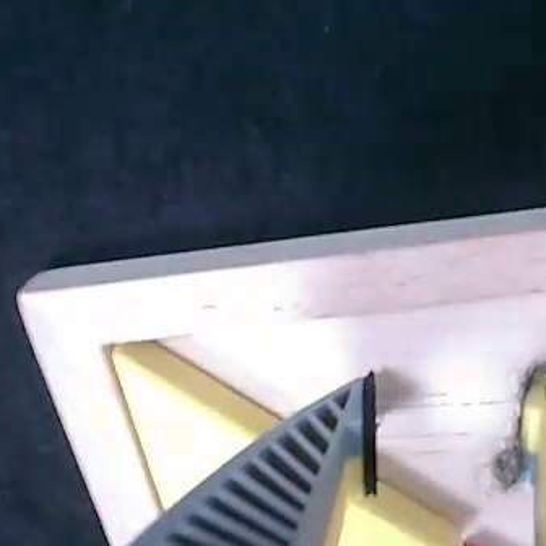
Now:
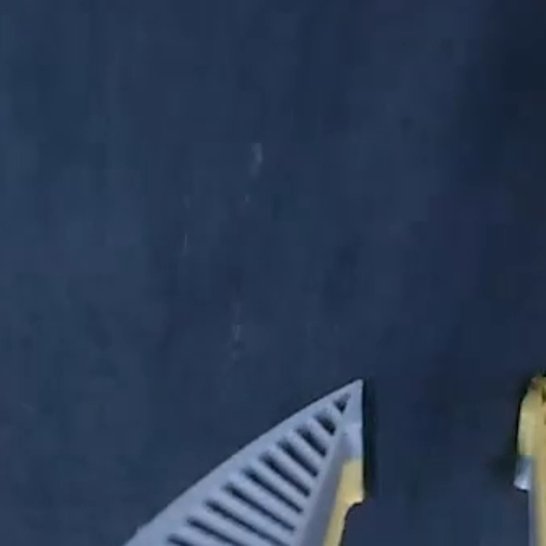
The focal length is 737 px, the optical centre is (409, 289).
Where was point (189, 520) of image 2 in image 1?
on the gripper
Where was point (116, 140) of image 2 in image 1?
out of view
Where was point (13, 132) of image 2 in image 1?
out of view
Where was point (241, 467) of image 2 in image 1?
on the gripper
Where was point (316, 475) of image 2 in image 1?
on the gripper
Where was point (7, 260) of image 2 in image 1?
out of view
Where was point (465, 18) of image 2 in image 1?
out of view
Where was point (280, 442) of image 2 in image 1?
on the gripper
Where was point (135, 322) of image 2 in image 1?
out of view
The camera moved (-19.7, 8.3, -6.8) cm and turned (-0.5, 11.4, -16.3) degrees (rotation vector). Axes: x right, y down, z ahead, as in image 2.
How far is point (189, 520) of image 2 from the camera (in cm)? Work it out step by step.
Same point in image 1: it moves with the camera, so can't triangulate
Estimated depth ≈ 9.3 cm
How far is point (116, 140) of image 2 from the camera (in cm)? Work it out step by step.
Same point in image 1: out of view, so can't triangulate
Estimated depth ≈ 18.6 cm
